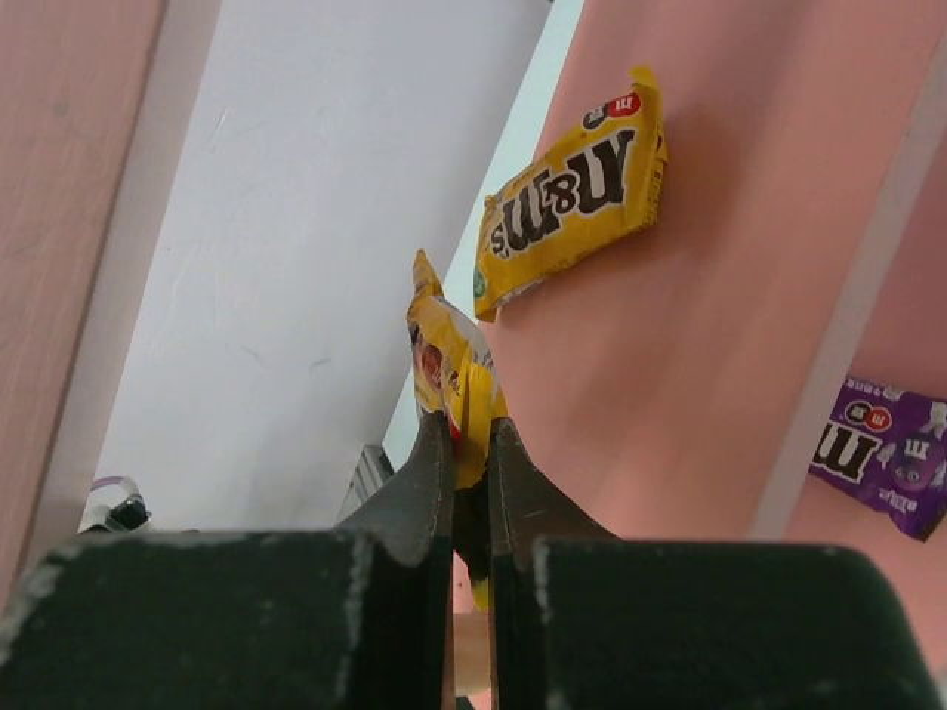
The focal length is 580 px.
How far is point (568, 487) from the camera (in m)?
0.214
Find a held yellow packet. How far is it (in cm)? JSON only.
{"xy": [447, 363], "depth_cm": 14.1}
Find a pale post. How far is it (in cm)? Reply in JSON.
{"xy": [873, 283], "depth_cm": 14.6}
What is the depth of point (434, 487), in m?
0.094
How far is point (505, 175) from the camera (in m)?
0.761
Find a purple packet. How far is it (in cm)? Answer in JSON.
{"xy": [881, 451], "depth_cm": 26.3}
